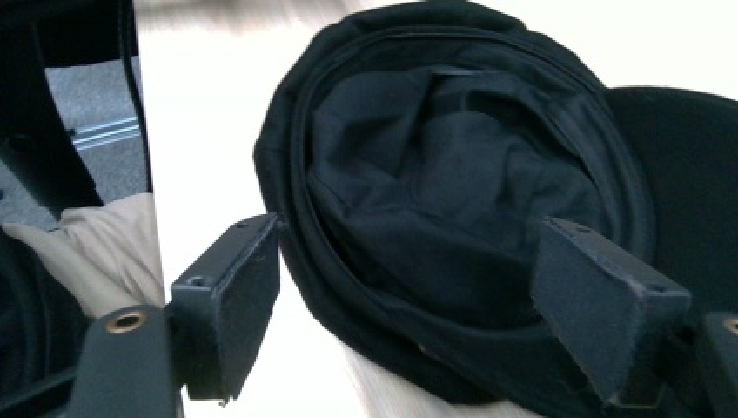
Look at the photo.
### Find how much deeper point <100, 114> is than point <194, 276> in this image.
44.3 inches.

### Find how much deeper point <597, 56> is than point <432, 32> in this image.
2.3 inches.

### Find how much deeper point <610, 86> is than point <369, 121> in this image.
3.1 inches.

